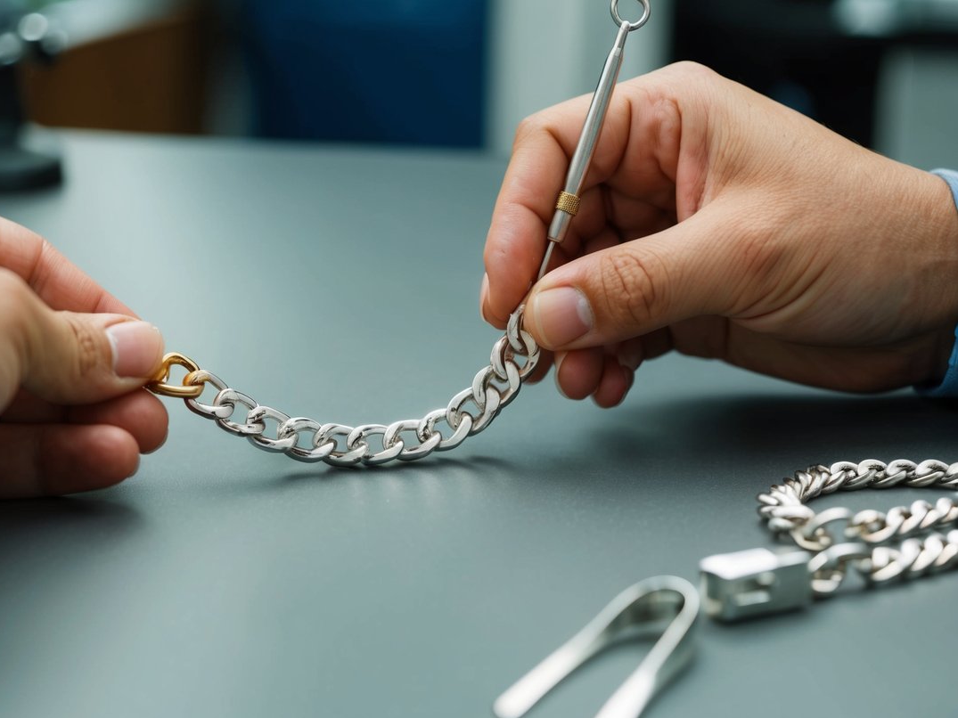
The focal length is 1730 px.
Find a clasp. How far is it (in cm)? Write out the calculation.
Pixel: (755, 583)
Edge pixels: (700, 589), (811, 575)
Span in the image = sqrt((811 - 700)**2 + (589 - 575)**2) = 112 px
True span ~ 2.6 cm
Depth = focal length * true span / span in the image = 1730 * 2.6 / 112 = 40.2 cm
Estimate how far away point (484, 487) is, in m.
0.469
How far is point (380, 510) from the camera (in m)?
0.457
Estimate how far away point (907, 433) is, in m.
0.504
